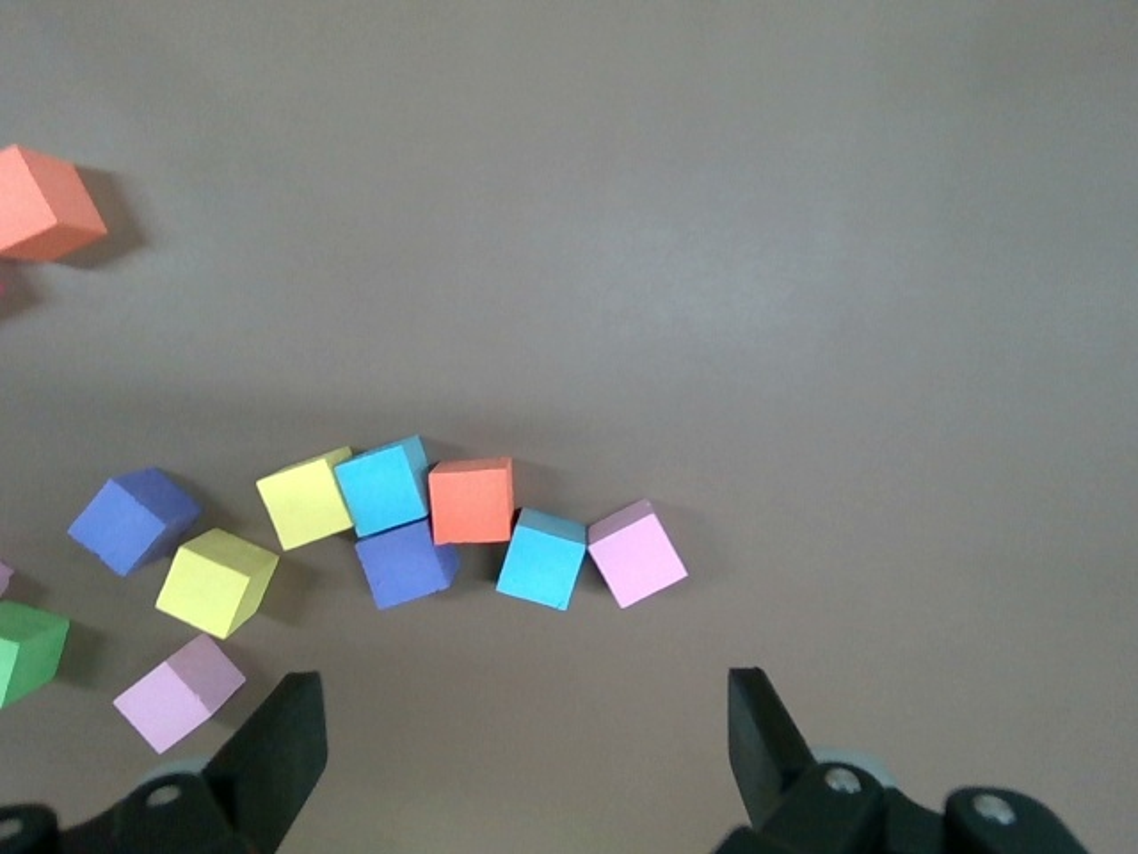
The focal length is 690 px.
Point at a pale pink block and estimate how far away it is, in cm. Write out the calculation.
Position in the image: (630, 547)
Opposite edges: (612, 514), (653, 591)
Apparent size = √((653 − 612)² + (591 − 514)²) = 87 px
True size ≈ 7.3 cm
Distance from the camera = focal length × true size / apparent size = 690 × 7.3 / 87 = 57.9 cm
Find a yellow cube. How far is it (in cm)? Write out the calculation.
Position in the image: (219, 577)
Opposite edges: (195, 628), (235, 538)
Apparent size = √((235 − 195)² + (628 − 538)²) = 98 px
True size ≈ 7.7 cm
Distance from the camera = focal length × true size / apparent size = 690 × 7.7 / 98 = 54.2 cm
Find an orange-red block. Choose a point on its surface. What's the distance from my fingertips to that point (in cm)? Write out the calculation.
Where the fingertips would meet: pixel (527, 680), depth ≈ 16.4 cm
Orange-red block: pixel (48, 217), depth ≈ 51.8 cm
Forward = object depth − fingertip depth = 51.8 − 16.4 = 35.4 cm
Right of the fingertips ≈ -38.8 cm
Down from the fingertips ≈ -22.1 cm
Total distance = √(forward² + right² + down²) = √(35.4² + (-38.8)² + (-22.1)²) = 57.0 cm
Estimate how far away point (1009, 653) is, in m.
0.621
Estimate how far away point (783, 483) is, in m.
0.602
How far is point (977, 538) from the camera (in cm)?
60.7
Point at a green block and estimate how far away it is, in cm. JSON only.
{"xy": [32, 636], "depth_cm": 57.6}
